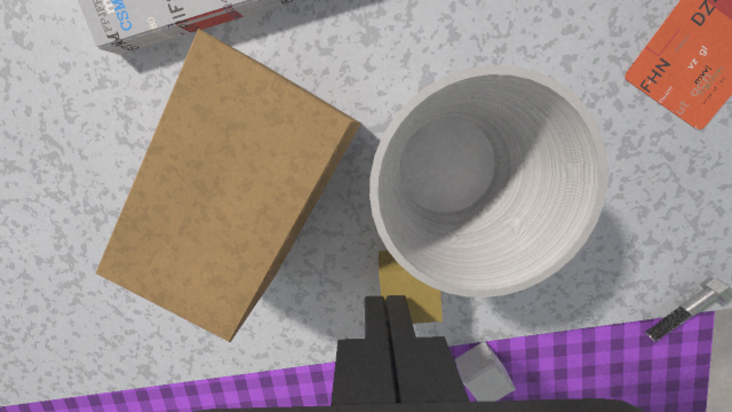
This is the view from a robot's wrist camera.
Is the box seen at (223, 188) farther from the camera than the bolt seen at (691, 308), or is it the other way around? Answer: bolt
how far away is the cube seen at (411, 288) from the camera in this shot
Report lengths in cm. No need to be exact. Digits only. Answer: 18
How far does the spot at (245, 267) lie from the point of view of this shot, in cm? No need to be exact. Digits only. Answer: 14
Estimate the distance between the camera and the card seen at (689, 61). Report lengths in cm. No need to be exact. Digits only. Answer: 18
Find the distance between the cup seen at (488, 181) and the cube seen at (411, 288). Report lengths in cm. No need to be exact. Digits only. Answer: 7
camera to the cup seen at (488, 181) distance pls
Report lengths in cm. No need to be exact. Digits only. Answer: 19
